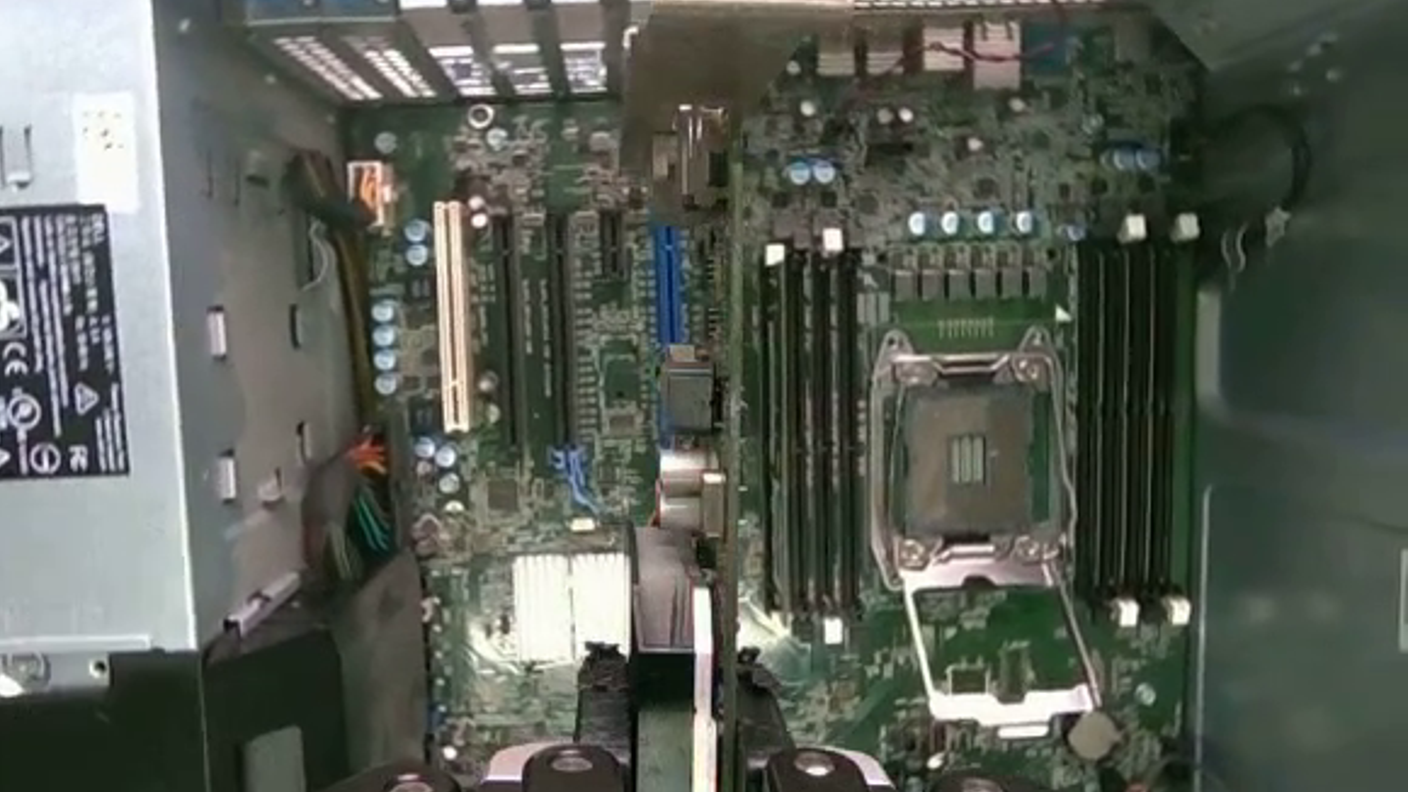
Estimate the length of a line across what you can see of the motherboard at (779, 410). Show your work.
Real span ≈ 31.3 cm
Edges: (387, 410), (1188, 410)
Span in the image = 1188 - 387 = 801 px
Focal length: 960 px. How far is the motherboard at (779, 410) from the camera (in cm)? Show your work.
Depth = focal length · real span / span in the image = 960 · 31.3 / 801 = 37.5 cm
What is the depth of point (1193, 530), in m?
0.38
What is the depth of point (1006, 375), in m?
0.37
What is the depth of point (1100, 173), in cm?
36.7
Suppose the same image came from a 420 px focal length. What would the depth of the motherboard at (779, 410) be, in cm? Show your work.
Depth = focal length · real span / span in the image = 420 · 31.3 / 801 = 16.4 cm
